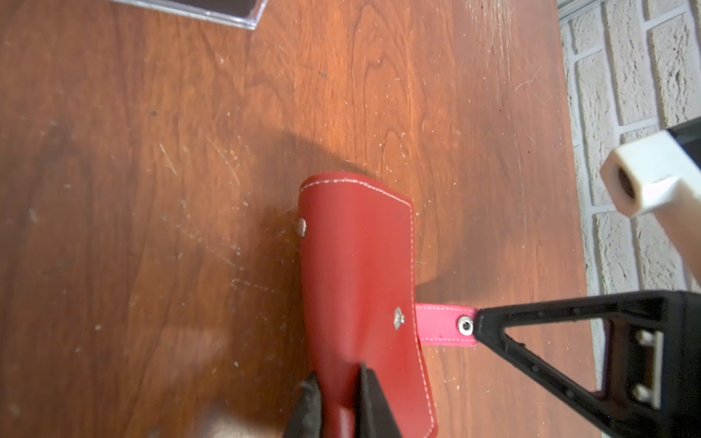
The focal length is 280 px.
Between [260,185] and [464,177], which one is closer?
[260,185]

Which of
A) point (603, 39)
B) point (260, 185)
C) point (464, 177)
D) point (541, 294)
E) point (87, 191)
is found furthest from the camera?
point (603, 39)

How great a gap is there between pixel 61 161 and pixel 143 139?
22 millimetres

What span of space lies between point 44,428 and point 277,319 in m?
0.069

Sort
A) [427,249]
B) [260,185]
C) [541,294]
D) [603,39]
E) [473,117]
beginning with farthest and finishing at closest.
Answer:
1. [603,39]
2. [541,294]
3. [473,117]
4. [427,249]
5. [260,185]

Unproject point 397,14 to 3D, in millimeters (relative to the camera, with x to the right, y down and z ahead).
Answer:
(32, -132, 197)

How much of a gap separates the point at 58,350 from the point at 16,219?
0.035 metres

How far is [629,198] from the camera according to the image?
0.152m

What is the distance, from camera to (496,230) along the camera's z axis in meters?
0.266

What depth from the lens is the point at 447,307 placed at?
16.1 cm

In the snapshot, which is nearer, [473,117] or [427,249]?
[427,249]

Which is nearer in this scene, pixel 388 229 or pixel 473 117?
pixel 388 229

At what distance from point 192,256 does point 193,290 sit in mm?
11

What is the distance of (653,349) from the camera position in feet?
0.398

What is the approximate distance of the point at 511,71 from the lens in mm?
335

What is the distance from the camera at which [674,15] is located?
455 millimetres

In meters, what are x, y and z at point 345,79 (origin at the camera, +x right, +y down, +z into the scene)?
(-0.003, -0.072, 0.157)

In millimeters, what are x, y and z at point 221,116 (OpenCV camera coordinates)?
(-51, -37, 109)

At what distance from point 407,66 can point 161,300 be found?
193 mm

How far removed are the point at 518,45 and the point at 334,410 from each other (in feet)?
1.427

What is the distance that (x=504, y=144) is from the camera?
30.0cm

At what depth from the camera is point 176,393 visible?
9.0 centimetres

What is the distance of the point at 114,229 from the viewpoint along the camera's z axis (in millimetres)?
84
